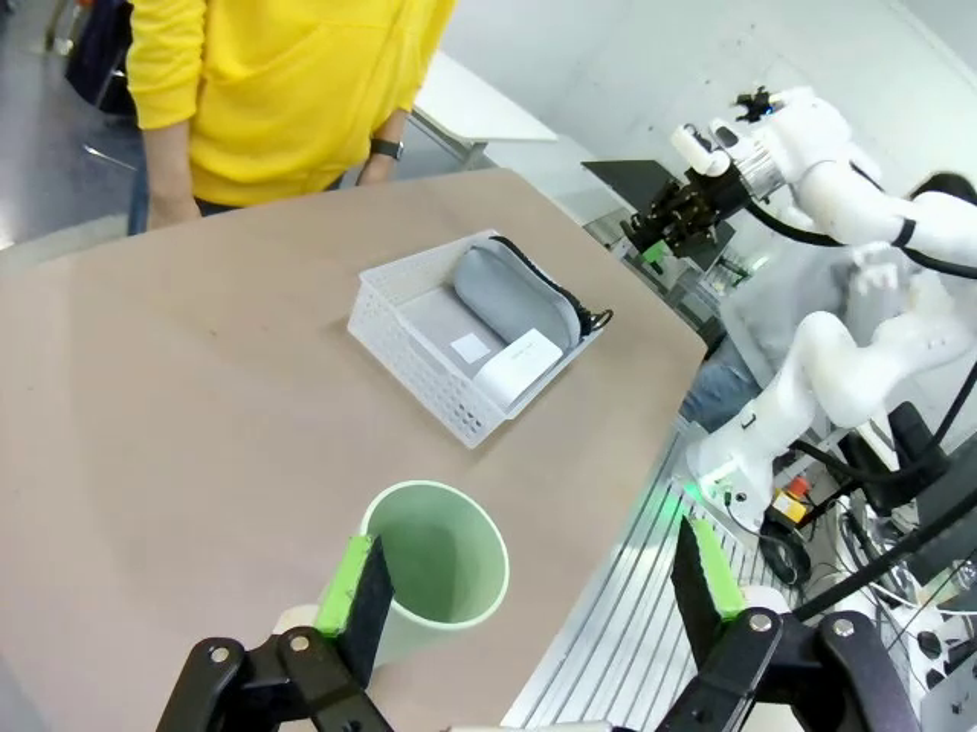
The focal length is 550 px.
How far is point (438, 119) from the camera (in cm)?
120.4
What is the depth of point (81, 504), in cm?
32.5
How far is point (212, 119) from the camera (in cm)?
59.7
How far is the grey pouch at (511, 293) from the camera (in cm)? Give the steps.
Actual span ≈ 18.5 cm
Edge pixels: (462, 259), (580, 341)
Span in the image = √((580 - 462)² + (341 - 259)²) = 144 px
Depth = focal length × actual span / span in the image = 550 × 18.5 / 144 = 70.7 cm
